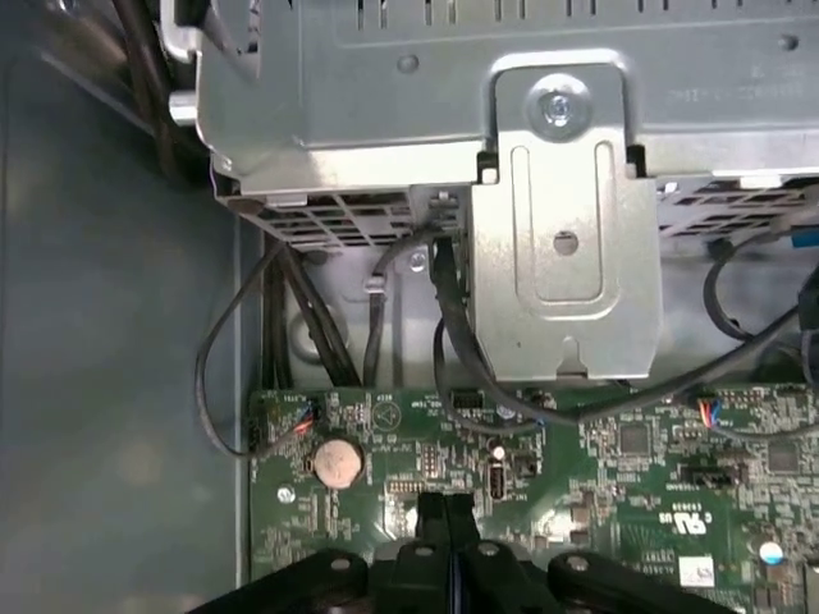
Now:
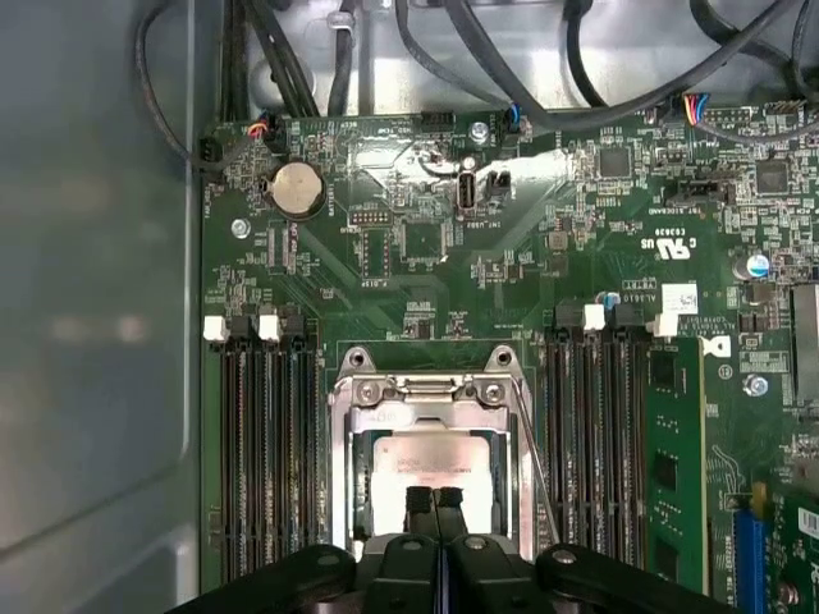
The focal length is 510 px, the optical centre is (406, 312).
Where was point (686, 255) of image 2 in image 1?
[702, 529]
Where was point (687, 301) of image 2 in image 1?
[704, 574]
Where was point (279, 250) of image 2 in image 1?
[322, 515]
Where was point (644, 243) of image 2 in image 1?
[662, 517]
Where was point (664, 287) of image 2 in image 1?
[681, 559]
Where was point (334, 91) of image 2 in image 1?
[369, 349]
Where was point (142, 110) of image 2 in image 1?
[200, 432]
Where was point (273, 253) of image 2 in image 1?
[316, 518]
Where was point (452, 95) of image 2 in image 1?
hidden
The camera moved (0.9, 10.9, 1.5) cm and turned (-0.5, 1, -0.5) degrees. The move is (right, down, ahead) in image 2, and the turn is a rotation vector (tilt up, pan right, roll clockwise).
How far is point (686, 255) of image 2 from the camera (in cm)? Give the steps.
Match in image 1: (702, 529)
Lens distortion: small
Without the rotation = (702, 529) rotated by (0.5, -1, 0.5) degrees = (687, 524)
Disparity in y = 524 - 255 = 269 px
Pixels from centre = 524 - 312 = 212 px
Depth = (focal length · move down - pixels from centre · move ahead) / disparity = (510 · 10.9 - 212 · 1.5) / 269 = (5559 - 318) / 269 = 5241 / 269 = 19.5 cm
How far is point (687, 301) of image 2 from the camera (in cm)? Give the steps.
Match in image 1: (704, 574)
Lens distortion: small
Without the rotation = (704, 574) rotated by (0.5, -1, 0.5) degrees = (689, 568)
Disparity in y = 568 - 301 = 267 px
Pixels from centre = 568 - 312 = 256 px
Depth = (focal length · move down - pixels from centre · move ahead) / disparity = (510 · 10.9 - 256 · 1.5) / 267 = (5559 - 384) / 267 = 5175 / 267 = 19.4 cm
